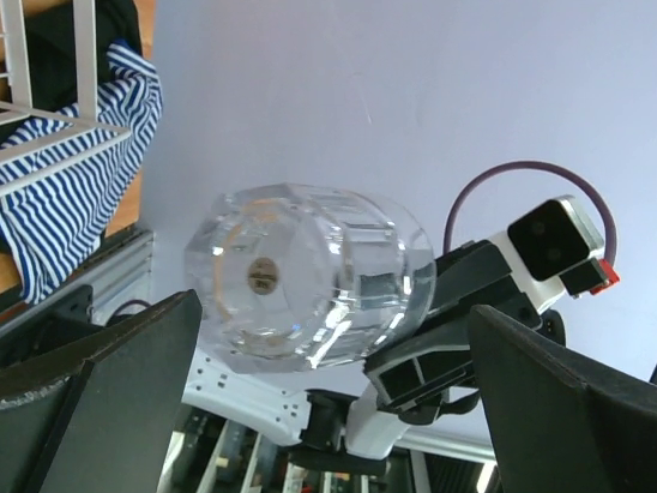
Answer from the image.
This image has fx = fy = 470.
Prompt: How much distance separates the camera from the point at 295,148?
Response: 76.0 centimeters

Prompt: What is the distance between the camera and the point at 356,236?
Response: 16.2 centimeters

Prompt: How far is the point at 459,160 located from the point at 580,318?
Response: 35.9 centimeters

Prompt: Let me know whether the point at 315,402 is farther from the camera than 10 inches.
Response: yes

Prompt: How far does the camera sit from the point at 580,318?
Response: 81.2 centimeters

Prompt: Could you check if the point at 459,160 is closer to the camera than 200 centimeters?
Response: yes

